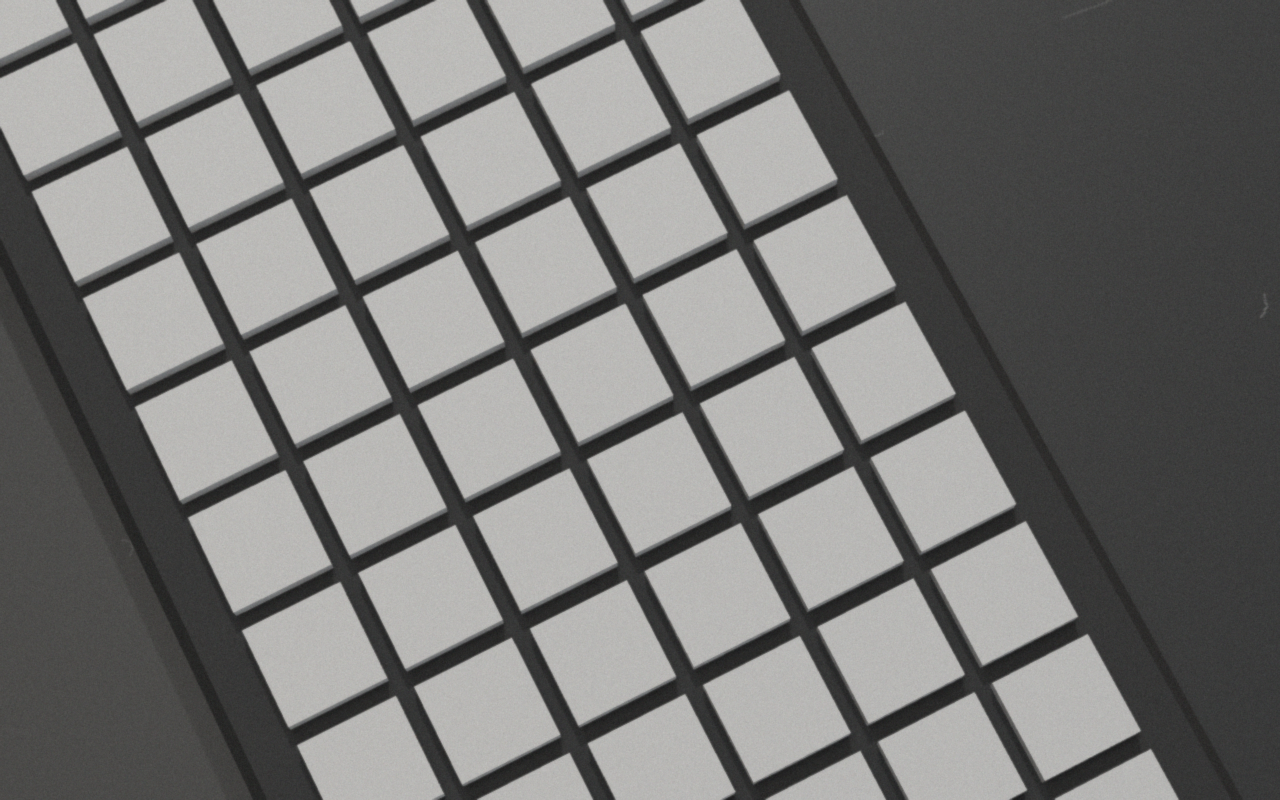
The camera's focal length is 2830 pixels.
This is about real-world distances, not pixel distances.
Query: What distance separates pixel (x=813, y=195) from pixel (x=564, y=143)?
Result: About 3.9 centimeters.
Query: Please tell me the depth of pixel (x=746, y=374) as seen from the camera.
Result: About 42.9 centimeters.
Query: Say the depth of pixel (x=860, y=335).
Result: About 42.7 centimeters.
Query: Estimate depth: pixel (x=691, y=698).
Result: About 41.8 centimeters.
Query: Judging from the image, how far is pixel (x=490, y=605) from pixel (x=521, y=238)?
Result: About 5.7 centimeters.
